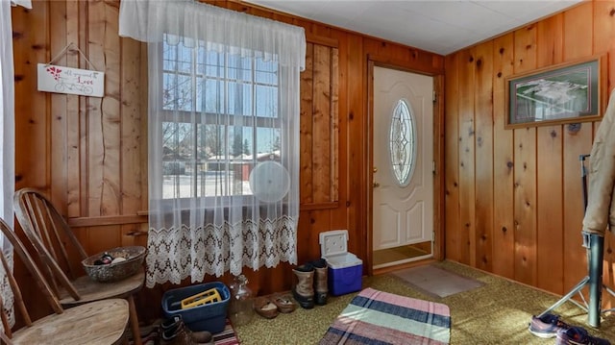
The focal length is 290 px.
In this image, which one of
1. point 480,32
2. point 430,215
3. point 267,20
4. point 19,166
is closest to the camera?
point 19,166

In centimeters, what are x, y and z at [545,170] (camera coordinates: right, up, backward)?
(193, 2, -238)

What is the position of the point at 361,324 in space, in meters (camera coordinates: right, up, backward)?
(0.36, -0.99, -1.92)

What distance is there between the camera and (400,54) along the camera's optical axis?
115 inches

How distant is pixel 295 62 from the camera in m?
2.21

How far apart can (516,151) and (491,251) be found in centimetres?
97

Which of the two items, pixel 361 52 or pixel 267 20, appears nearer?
pixel 267 20

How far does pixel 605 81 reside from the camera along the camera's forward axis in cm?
206

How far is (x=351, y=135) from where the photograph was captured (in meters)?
2.63

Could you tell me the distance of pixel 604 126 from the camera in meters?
1.77

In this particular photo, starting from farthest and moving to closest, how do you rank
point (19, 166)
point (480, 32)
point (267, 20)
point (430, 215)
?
1. point (430, 215)
2. point (480, 32)
3. point (267, 20)
4. point (19, 166)

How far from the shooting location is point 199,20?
191 cm

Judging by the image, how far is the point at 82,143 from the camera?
176 cm

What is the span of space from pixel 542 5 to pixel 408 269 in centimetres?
246

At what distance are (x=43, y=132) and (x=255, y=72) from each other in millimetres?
1299

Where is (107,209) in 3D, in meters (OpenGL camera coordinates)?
(-1.24, -0.23, -1.82)

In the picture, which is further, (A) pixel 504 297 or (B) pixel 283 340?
(A) pixel 504 297

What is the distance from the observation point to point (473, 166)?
2.94m

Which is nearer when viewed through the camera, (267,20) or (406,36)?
(267,20)

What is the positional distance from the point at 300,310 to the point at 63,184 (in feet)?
5.63

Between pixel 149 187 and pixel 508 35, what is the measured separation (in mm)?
3187

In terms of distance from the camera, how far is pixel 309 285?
7.13 feet

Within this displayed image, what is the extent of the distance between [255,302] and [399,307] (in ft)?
3.49
